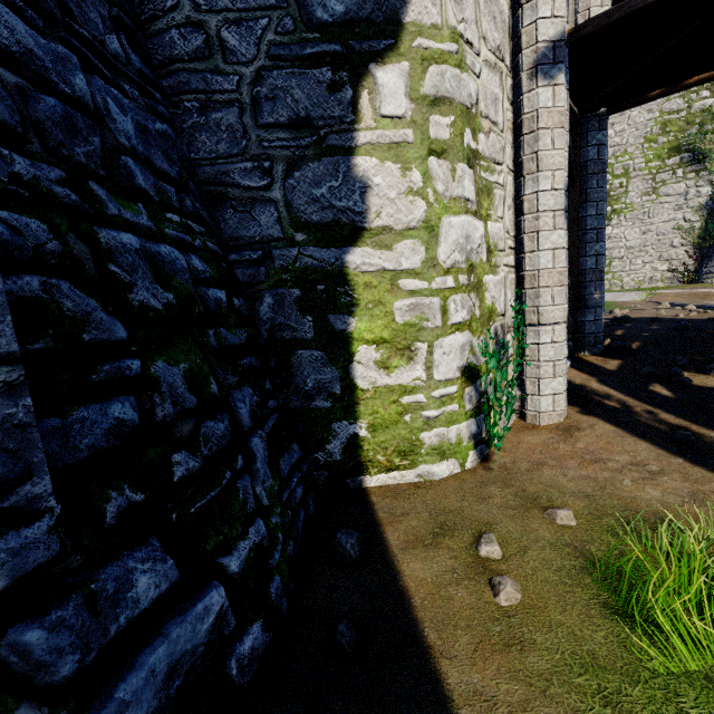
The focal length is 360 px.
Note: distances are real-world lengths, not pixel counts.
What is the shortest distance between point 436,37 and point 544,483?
15.5 feet

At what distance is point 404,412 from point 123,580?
294 cm

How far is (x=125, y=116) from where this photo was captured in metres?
2.67

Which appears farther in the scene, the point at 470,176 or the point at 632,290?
the point at 632,290

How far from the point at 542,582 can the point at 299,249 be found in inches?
140

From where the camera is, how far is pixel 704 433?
4.38 meters

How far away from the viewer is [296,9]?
335 centimetres

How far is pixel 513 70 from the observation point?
468 centimetres

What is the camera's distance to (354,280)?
3766 mm

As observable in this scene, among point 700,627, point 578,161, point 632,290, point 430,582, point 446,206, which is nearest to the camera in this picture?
point 700,627

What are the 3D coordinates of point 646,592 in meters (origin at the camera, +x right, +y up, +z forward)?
(1.98, -1.61, 2.44)

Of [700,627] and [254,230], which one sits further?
[254,230]

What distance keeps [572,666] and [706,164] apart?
31.3 metres

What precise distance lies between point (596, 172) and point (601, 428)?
15.9 feet

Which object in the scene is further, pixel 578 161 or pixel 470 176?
pixel 578 161

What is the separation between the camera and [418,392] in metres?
3.99

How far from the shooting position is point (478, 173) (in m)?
4.11

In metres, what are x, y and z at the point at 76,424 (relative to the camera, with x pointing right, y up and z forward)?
(-1.23, -0.30, 1.57)

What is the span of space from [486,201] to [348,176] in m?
1.80

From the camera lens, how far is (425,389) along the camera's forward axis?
3.99m

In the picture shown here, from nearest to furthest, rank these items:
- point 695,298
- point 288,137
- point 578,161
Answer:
point 288,137 → point 578,161 → point 695,298

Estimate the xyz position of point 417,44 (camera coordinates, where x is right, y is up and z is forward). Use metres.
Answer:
(0.59, 3.03, 3.45)

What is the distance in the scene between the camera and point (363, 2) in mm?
3367
